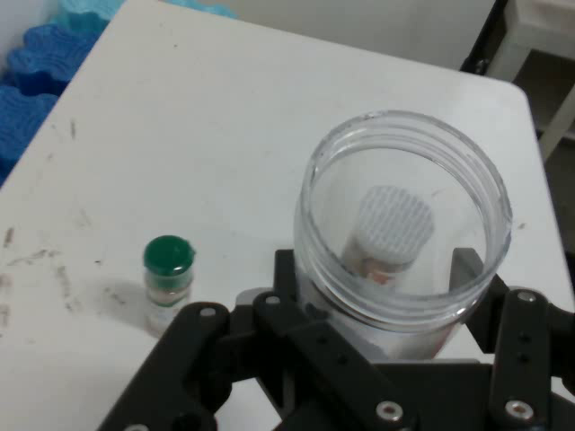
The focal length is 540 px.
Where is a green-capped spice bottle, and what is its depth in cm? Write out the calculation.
Location: (168, 255)
Opposite edges: (146, 283), (189, 288)
Apparent size = sqrt((189 - 146)^2 + (288 - 283)^2) = 43 px
Physical size ≈ 3.3 cm
Depth = focal length * physical size / apparent size = 540 * 3.3 / 43 = 41.4 cm
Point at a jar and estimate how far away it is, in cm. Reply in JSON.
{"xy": [410, 153], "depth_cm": 19.0}
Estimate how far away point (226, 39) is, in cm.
74.8
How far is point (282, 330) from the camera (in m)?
0.13
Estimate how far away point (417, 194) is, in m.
0.19
